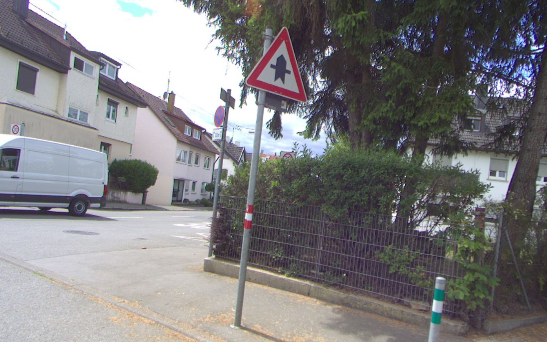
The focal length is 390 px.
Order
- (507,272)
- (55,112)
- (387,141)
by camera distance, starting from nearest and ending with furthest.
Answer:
(507,272) → (387,141) → (55,112)

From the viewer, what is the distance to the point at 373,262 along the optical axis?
5.07 metres

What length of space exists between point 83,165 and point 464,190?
14368mm

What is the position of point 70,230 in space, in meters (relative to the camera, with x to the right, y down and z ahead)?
(-5.42, 1.57, 10.84)

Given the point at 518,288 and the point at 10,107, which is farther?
the point at 10,107

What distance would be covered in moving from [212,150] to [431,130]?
4015cm

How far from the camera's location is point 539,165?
5.69 m

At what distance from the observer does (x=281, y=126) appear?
9.22 metres

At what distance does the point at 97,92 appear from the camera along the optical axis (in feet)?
84.7

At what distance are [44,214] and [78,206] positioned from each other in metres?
1.14

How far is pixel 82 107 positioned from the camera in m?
24.5

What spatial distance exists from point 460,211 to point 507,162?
948 inches

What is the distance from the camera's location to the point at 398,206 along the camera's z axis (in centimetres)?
494

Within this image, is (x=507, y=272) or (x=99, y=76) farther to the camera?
(x=99, y=76)

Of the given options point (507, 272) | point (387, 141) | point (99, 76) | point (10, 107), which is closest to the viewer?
point (507, 272)

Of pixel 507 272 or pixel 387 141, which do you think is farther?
pixel 387 141

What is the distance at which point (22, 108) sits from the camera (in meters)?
20.4

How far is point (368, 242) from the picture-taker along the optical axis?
5.19m

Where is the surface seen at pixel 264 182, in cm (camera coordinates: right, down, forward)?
(-14, 18, 641)

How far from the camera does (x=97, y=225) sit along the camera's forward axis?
13.0 m

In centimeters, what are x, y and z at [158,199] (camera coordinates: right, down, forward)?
(-1031, 255, 3611)

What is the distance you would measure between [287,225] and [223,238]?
121 cm

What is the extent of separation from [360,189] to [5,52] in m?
21.1
